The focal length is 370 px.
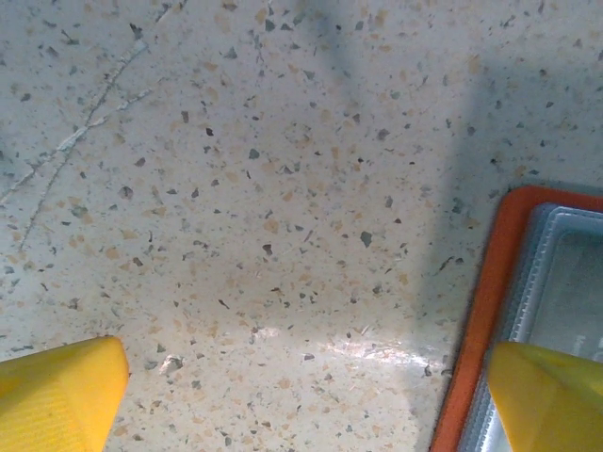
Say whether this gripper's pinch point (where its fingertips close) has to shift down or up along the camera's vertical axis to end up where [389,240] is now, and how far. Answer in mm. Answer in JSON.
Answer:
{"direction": "up", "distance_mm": 30}

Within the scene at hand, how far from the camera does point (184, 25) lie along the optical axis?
0.299ft

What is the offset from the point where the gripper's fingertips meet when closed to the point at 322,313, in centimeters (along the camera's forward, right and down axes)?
(1.5, 0.5, -0.8)

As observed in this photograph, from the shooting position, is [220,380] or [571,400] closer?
[571,400]

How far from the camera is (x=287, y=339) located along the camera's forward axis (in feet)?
0.359

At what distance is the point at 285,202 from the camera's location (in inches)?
3.99

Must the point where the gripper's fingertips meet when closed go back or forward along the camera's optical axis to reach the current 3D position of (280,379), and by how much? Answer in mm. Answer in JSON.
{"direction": "forward", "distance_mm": 19}

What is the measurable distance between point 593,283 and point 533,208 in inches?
1.04

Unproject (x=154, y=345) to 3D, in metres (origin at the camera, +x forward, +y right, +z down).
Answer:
(0.108, -0.044, 0.036)

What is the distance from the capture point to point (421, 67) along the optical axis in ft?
0.312

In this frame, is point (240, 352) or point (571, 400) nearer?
point (571, 400)

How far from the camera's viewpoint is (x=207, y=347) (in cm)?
10.9

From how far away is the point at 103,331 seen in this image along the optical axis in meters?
0.107

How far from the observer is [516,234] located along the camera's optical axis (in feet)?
0.342

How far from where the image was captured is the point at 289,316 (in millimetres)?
108

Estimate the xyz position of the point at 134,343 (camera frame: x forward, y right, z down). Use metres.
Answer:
(0.108, -0.050, 0.035)

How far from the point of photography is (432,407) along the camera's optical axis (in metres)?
0.116

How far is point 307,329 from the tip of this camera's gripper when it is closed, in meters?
0.016

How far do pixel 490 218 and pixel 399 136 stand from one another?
0.118 ft

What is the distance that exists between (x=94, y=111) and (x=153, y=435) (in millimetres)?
98

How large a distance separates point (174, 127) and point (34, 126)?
0.037 metres

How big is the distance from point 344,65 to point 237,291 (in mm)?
68

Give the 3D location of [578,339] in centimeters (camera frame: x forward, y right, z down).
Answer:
(10.4, 8.0, 3.3)
